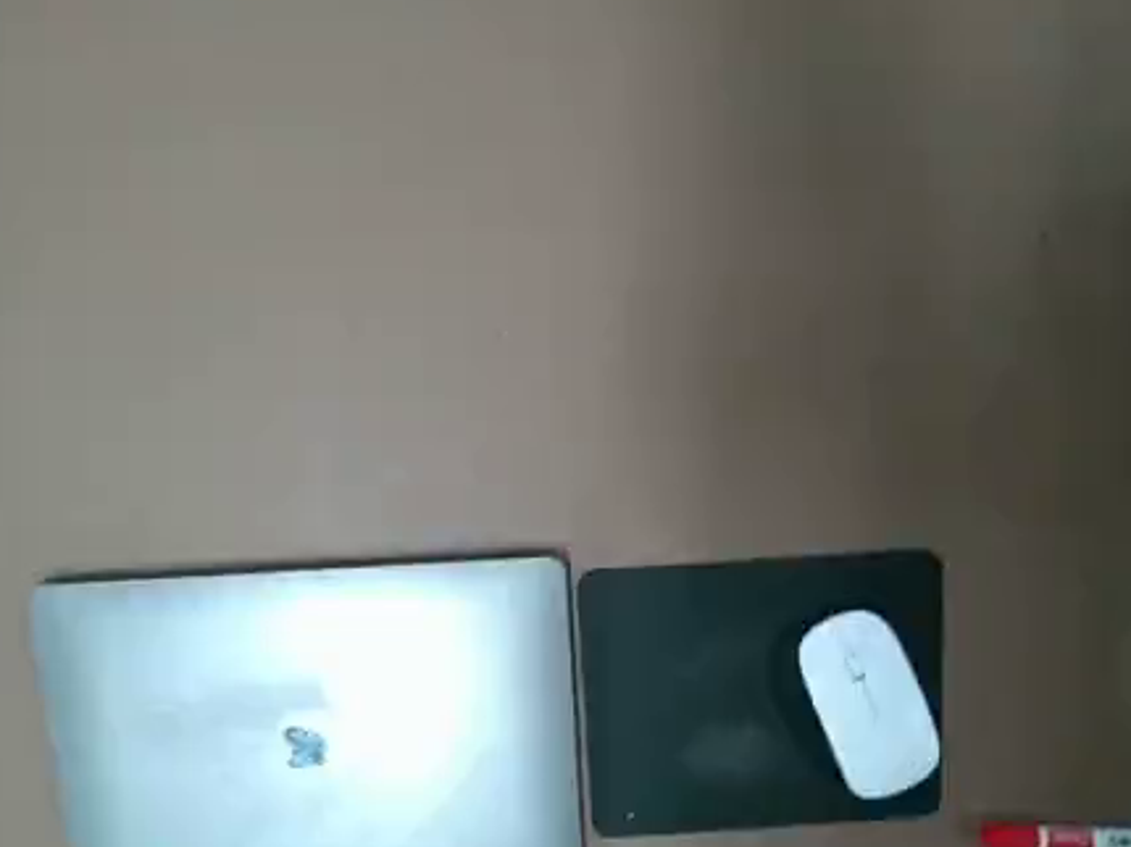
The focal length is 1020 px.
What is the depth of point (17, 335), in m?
0.56
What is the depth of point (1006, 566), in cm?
58.1
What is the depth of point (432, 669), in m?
0.58
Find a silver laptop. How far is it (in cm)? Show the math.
Pixel: (348, 737)
Endpoints: (57, 755), (574, 729)
Span in pixels = √((574 - 57)² + (755 - 729)²) = 518 px
Actual span ≈ 30.2 cm
Distance = focal length × actual span / span in pixels = 1020 × 30.2 / 518 = 59.5 cm
